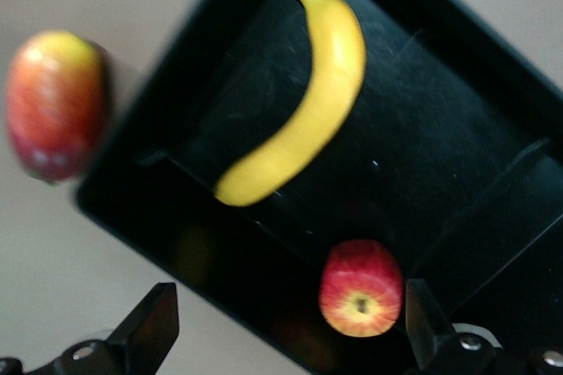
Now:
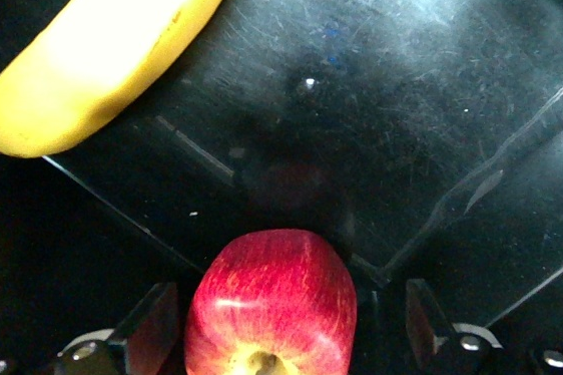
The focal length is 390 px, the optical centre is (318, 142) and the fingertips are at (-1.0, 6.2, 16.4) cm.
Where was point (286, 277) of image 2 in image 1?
[370, 261]
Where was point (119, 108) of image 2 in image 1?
[284, 182]
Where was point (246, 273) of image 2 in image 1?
[351, 259]
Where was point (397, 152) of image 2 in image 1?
[419, 197]
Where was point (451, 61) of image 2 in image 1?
[446, 151]
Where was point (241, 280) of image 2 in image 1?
[349, 262]
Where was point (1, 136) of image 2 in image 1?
[230, 197]
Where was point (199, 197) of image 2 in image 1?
[312, 223]
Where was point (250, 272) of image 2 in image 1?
[353, 259]
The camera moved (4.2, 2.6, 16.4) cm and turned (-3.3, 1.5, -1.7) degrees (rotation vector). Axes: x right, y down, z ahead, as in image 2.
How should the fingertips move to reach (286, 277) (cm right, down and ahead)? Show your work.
In image 1: (370, 261)
Lens distortion: small
With the camera's turn undone = (370, 261) rotated by (3.3, -1.5, 1.7) degrees = (356, 238)
Parallax in x = 356 − 286 = 70 px
Pixels from centre = 356 − 318 = 38 px
Depth = (focal length × move right − pixels from centre × move ahead) / parallax = (390 × 4.2 − 38 × 16.4) / 70 = (1638 − 623.2) / 70 = 1014.8 / 70 = 14.5 cm
Right of the camera = (x − centre x) × depth / focal length = (286 − 318) × 14.5 / 390 = -1.2 cm
Down from the camera = (y − centre y) × depth / focal length = (277 − 142) × 14.5 / 390 = 5.0 cm
From the fingertips = (right, down, depth) − fingertips = (-1.2, 5.0, 14.5) − (-1.0, 6.2, 16.4) = (-0.2, -1.2, -1.9) cm
Would the fingertips close on that exact spot? maybe
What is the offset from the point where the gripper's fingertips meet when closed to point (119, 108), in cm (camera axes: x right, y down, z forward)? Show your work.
In image 1: (284, 182)
Lens distortion: small
With the camera's turn undone = (284, 182) rotated by (3.3, -1.5, 1.7) degrees = (273, 158)
Parallax in x = 273 − 119 = 154 px
Pixels from centre = 273 − 318 = -45 px
Depth = (focal length × move right − pixels from centre × move ahead) / parallax = (390 × 4.2 − (-45) × 16.4) / 154 = (1638 − (-738)) / 154 = 2376 / 154 = 15.4 cm
Right of the camera = (x − centre x) × depth / focal length = (119 − 318) × 15.4 / 390 = -7.9 cm
Down from the camera = (y − centre y) × depth / focal length = (108 − 142) × 15.4 / 390 = -1.3 cm
From the fingertips = (right, down, depth) − fingertips = (-7.9, -1.3, 15.4) − (-1.0, 6.2, 16.4) = (-6.9, -7.5, -1.0) cm
Would the fingertips close on that exact spot? no
